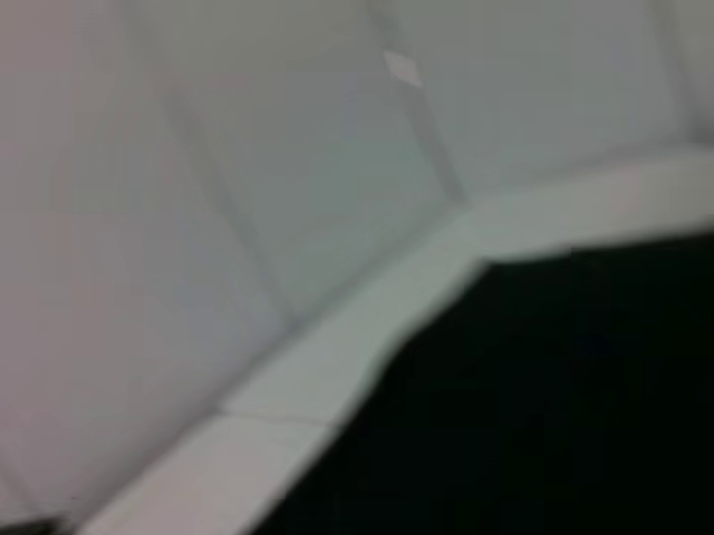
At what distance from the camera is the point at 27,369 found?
773 mm

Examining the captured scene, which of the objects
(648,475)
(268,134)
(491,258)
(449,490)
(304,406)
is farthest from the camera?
(268,134)

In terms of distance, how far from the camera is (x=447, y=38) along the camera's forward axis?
3.340ft

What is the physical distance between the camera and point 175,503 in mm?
664

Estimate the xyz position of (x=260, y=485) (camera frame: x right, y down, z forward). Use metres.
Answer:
(-0.093, 0.195, 0.614)

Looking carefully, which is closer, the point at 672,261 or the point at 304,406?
the point at 672,261

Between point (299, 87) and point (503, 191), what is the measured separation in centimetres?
34.2

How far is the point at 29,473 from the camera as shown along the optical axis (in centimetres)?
77.4

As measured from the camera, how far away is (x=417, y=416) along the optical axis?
1.907 feet

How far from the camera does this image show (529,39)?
3.126ft

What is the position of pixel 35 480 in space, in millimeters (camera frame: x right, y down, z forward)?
(-375, 241, 778)

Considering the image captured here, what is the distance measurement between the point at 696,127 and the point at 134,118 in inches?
28.22

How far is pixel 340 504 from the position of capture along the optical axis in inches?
20.58

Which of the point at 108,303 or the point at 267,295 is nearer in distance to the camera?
the point at 108,303

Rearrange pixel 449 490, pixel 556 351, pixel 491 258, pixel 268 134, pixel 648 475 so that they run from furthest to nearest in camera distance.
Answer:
pixel 268 134
pixel 491 258
pixel 556 351
pixel 449 490
pixel 648 475

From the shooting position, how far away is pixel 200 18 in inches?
35.63

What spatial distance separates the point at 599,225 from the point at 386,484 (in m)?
0.399

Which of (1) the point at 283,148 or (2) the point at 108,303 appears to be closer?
(2) the point at 108,303

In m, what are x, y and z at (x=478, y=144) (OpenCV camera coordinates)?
(0.185, -0.203, 1.095)

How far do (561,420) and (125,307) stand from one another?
0.567 meters

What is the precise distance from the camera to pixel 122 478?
836 mm

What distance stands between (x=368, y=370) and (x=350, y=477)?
17.3 centimetres

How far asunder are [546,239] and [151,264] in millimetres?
489
